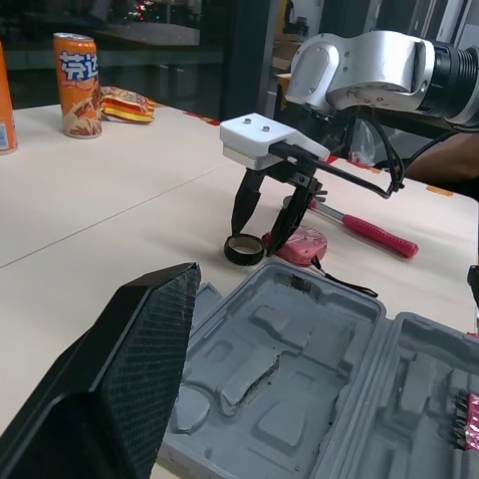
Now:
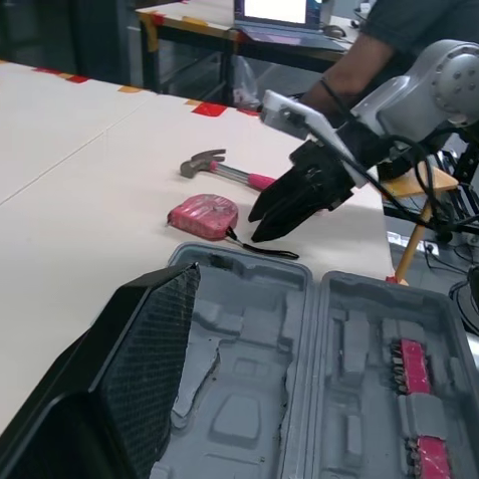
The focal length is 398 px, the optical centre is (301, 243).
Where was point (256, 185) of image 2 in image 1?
[350, 226]
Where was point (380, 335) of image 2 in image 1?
[447, 385]
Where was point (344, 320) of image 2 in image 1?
[411, 360]
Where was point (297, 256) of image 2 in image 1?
[377, 295]
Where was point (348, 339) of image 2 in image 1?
[411, 380]
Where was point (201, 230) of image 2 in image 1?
[289, 255]
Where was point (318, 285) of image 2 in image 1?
[390, 322]
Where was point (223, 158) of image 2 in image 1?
[324, 198]
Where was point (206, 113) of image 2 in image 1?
hidden
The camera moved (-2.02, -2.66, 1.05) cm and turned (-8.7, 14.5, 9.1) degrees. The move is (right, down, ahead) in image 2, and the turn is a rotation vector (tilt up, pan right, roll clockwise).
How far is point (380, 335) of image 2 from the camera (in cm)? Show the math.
In image 1: (447, 385)
Lens distortion: small
With the camera's turn undone = (447, 385) rotated by (8.7, -14.5, -9.1) degrees = (351, 299)
Parallax in y = 299 - 335 = -36 px
Pixels from centre = 299 - 243 = 56 px
Depth = (focal length * move down - pixels from centre * move ahead) / parallax = (398 * (-2.66) - 56 * 1.05) / (-36) = (-1058.68 - 58.8) / (-36) = -1117.48 / (-36) = 31.0 cm
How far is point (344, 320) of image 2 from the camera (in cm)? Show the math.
In image 1: (411, 360)
Lens distortion: small
With the camera's turn undone = (411, 360) rotated by (8.7, -14.5, -9.1) degrees = (317, 284)
Parallax in y = 284 - 320 = -36 px
Pixels from centre = 284 - 243 = 41 px
Depth = (focal length * move down - pixels from centre * move ahead) / parallax = (398 * (-2.66) - 41 * 1.05) / (-36) = (-1058.68 - 43.05) / (-36) = -1101.73 / (-36) = 30.6 cm
